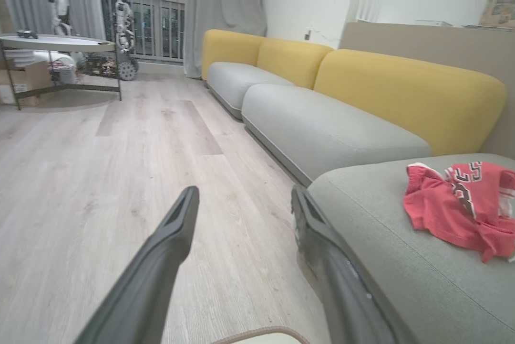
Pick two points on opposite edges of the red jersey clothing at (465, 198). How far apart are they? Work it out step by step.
Real size ≈ 17.2 cm
Opposite edges: (465, 163), (467, 249)
Size in pixels = √((467 − 465)² + (249 − 163)²) = 86 px
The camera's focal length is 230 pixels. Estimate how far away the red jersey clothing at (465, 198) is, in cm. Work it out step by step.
Distance = focal length × real size / size in pixels = 230 × 17.2 / 86 = 46.0 cm
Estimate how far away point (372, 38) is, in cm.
175.3
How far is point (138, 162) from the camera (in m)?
1.210
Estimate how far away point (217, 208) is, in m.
0.984
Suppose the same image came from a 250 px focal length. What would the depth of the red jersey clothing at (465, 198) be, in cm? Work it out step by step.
Distance = focal length × real size / size in pixels = 250 × 17.2 / 86 = 50.0 cm
